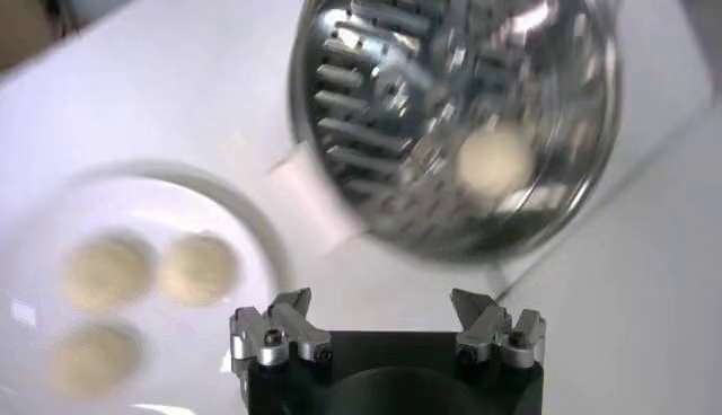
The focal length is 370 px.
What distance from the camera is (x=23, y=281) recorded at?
0.40m

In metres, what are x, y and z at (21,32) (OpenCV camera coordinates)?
(-0.883, -0.455, 0.948)

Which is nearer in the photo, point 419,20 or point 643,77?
point 419,20

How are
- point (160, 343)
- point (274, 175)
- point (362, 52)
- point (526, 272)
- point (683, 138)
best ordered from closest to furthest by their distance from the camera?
point (274, 175), point (362, 52), point (160, 343), point (526, 272), point (683, 138)

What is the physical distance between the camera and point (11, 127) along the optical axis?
15.60 inches

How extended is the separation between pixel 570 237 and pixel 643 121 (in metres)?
0.24

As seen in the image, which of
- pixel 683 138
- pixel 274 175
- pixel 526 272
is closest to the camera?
pixel 274 175

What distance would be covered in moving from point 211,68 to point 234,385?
39.3 centimetres

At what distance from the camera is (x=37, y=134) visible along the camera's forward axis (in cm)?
40.3

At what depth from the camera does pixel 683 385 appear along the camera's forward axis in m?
0.67

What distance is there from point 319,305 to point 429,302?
0.524 ft

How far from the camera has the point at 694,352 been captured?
67.5cm

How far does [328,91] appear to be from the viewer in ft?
1.08

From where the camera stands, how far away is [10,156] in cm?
39.7

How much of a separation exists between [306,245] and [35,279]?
0.30m

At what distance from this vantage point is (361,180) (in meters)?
0.34

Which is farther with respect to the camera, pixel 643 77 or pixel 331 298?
pixel 643 77

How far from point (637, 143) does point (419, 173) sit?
0.49m

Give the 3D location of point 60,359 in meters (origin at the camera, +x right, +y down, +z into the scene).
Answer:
(-0.346, 0.170, 0.416)

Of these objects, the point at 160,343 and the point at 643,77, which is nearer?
the point at 160,343

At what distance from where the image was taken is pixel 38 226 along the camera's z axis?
1.313ft

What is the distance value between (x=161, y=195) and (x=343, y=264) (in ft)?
0.78

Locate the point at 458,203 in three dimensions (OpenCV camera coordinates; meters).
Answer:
(0.091, -0.005, 0.362)
